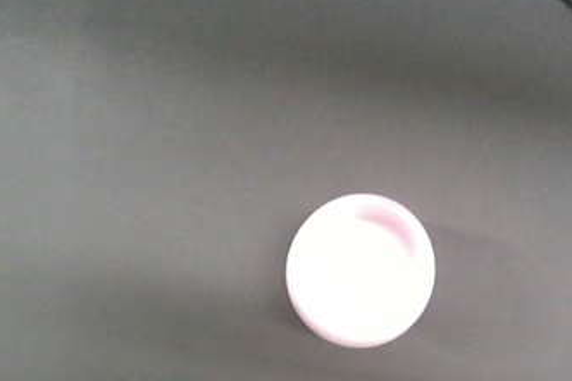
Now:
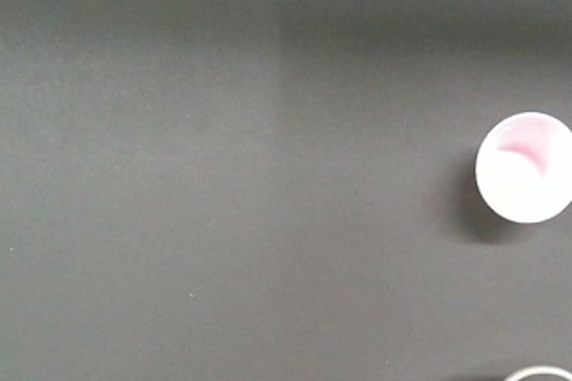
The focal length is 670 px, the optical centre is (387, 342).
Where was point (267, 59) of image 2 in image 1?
[65, 58]
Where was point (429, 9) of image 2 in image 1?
[282, 18]
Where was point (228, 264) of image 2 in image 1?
[3, 316]
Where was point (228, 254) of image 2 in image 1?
[3, 303]
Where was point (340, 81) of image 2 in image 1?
[157, 100]
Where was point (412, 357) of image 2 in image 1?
out of view
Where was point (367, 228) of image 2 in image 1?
[180, 295]
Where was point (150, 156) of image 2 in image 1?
out of view
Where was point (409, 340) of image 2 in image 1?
out of view
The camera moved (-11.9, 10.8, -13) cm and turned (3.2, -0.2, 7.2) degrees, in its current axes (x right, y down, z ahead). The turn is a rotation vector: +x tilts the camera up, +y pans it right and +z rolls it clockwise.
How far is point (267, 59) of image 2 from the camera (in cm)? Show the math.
In image 1: (65, 58)
Lens distortion: small
Corrected for the turn = (65, 58) rotated by (-3.2, 0.2, -7.2) degrees = (44, 143)
Disparity in x = 44 − 267 = -223 px
Pixels from centre = 44 − 387 = -343 px
Depth = (focal length × move right − pixels from centre × move ahead) ÷ disparity = (670 × (-11.9) − (-343) × (-13)) ÷ (-223) = (-7973 − 4459) ÷ (-223) = -12432 ÷ (-223) = 55.7 cm
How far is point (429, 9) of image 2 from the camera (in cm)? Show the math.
In image 1: (282, 18)
Lens distortion: small
Corrected for the turn = (282, 18) rotated by (-3.2, 0.2, -7.2) degrees = (250, 78)
Disparity in x = 250 − 429 = -179 px
Pixels from centre = 250 − 387 = -137 px
Depth = (focal length × move right − pixels from centre × move ahead) ÷ disparity = (670 × (-11.9) − (-137) × (-13)) ÷ (-179) = (-7973 − 1781) ÷ (-179) = -9754 ÷ (-179) = 54.5 cm
